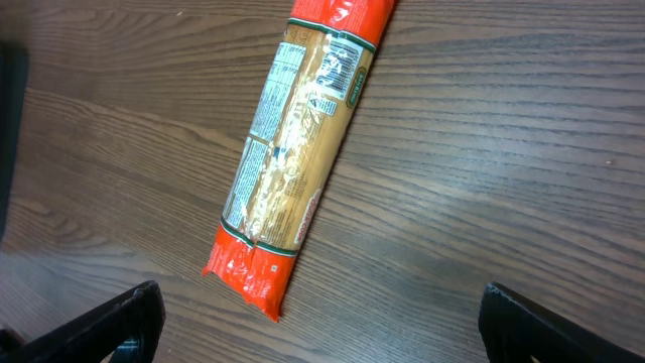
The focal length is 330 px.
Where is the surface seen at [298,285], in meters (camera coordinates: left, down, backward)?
(0.019, 0.095, -0.295)

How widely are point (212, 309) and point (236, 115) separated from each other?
0.657 feet

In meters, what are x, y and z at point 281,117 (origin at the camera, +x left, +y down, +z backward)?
(0.031, -0.051, -0.265)

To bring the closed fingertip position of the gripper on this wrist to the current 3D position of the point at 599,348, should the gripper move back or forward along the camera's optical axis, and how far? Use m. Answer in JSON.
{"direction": "back", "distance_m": 0.036}

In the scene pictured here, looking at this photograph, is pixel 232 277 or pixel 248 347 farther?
pixel 248 347

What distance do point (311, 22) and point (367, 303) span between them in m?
0.23

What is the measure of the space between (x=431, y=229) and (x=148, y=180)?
1.045 ft

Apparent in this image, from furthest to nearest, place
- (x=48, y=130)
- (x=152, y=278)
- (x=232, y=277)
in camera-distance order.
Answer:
(x=48, y=130) → (x=152, y=278) → (x=232, y=277)

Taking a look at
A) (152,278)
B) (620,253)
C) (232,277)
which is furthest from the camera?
(152,278)

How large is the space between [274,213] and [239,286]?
0.238 feet

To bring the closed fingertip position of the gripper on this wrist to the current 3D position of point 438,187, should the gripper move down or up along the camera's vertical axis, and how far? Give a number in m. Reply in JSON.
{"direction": "up", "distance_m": 0.030}

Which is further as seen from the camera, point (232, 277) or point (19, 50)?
point (19, 50)

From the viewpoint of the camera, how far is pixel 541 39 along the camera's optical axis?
227 mm

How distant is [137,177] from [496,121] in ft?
1.26

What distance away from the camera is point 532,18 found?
0.23 m

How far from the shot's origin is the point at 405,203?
0.854ft

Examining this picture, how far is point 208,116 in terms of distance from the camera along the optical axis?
0.35m

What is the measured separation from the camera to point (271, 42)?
1.056ft

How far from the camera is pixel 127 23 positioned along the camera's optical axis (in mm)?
415

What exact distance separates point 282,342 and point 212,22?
33.6cm

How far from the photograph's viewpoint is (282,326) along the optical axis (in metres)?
0.30

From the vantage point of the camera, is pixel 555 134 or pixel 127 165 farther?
pixel 127 165

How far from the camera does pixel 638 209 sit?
20.1 centimetres

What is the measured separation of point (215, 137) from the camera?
34.5cm

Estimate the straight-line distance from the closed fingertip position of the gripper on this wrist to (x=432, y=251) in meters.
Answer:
0.18

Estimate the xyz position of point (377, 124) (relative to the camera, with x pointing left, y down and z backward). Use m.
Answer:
(-0.048, -0.046, -0.273)

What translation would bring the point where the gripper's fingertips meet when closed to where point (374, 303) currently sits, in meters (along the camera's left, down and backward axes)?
(-0.045, 0.065, -0.171)
